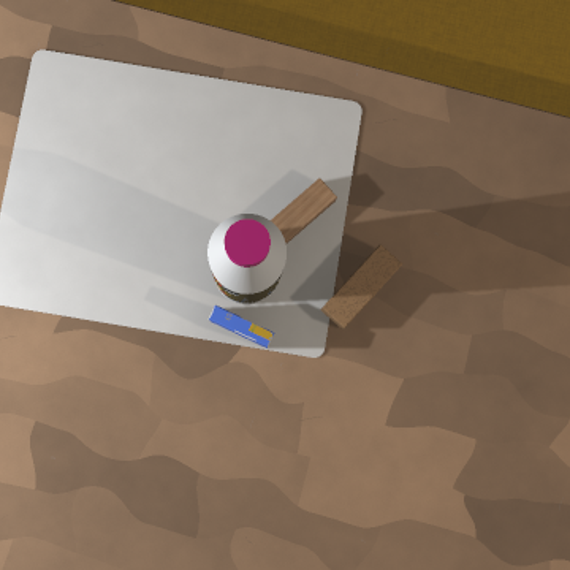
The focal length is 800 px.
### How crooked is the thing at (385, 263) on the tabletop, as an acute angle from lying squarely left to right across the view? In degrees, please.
48°

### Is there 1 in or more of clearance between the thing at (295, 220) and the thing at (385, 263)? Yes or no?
Yes

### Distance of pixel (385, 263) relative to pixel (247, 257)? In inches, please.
7 in

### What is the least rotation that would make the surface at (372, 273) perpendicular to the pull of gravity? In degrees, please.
0°

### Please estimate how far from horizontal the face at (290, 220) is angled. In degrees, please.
0°

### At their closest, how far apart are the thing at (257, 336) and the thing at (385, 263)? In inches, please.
2 in

